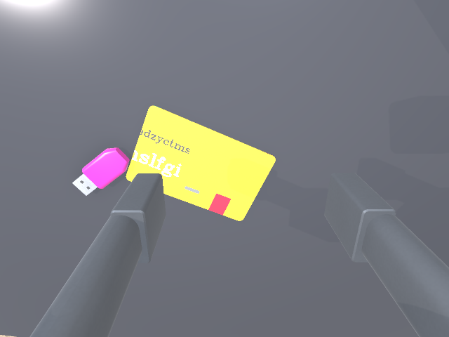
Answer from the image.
the card at (200, 163) from gripper fingertips: 69 millimetres
the plug at (102, 170) side relative to gripper (left/right): Left
L/R offset from the jaws to the spot at (278, 61): 22 millimetres right
jaw alignment to the spot at (62, 113): 106 millimetres left / 22 millimetres up
jaw tips to the plug at (102, 170) forward along the gripper's axis: 55 millimetres
Euclidean distance to the spot at (211, 195) from fingertips: 74 millimetres
